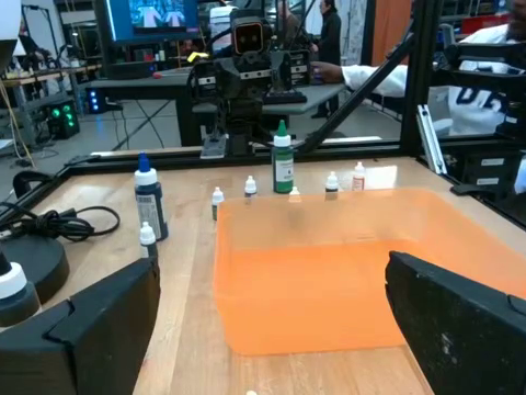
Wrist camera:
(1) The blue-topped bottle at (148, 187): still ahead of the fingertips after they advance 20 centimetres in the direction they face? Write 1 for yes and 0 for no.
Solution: 1
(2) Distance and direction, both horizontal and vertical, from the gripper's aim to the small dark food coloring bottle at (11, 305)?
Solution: left 16.8 centimetres and down 9.7 centimetres
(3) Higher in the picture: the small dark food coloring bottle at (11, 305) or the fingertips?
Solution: the fingertips
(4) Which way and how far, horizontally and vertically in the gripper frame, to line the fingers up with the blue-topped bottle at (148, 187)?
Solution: left 12.3 centimetres and down 8.1 centimetres
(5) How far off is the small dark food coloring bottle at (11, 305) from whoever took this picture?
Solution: 24.5 centimetres
